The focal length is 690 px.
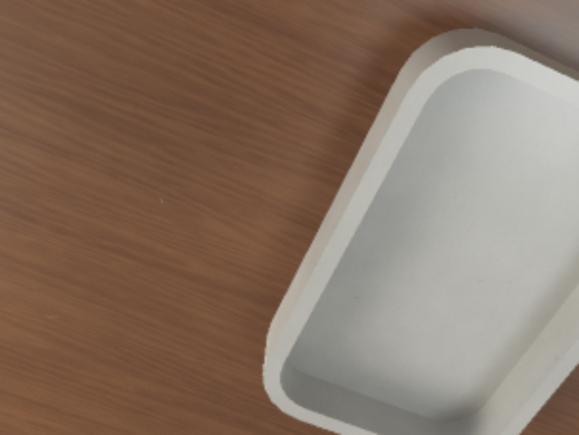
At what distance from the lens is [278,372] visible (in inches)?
10.62

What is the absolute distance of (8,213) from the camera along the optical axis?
271mm

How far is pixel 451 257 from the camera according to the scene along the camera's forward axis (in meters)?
0.267

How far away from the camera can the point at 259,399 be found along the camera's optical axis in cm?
30.9

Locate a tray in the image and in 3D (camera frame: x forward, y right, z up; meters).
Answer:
(478, 250), at (0.265, 0.073, -0.013)

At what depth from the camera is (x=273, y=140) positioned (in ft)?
0.826

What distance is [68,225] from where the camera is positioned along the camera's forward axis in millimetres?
272

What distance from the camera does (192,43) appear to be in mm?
237

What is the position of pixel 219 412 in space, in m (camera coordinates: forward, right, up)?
(0.314, -0.032, -0.091)

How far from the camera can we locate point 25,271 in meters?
0.283
